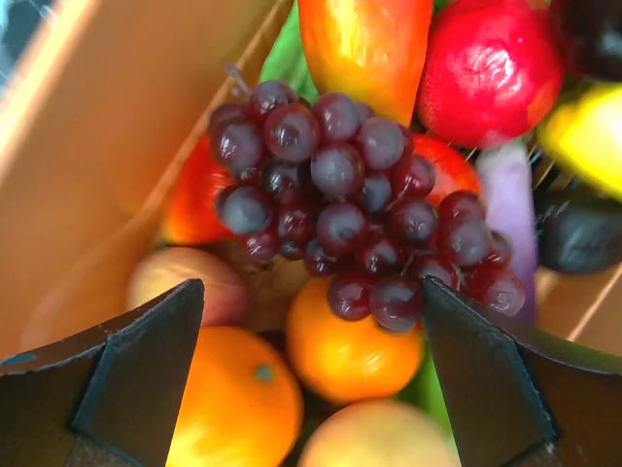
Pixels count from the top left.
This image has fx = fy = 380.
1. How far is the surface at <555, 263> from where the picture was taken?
21.7 cm
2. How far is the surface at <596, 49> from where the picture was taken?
14.5 cm
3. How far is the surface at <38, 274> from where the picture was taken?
14.5 cm
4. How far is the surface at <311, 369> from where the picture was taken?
18.9 cm
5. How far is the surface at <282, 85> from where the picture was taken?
15.2 cm
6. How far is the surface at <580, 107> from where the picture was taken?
17.9 cm
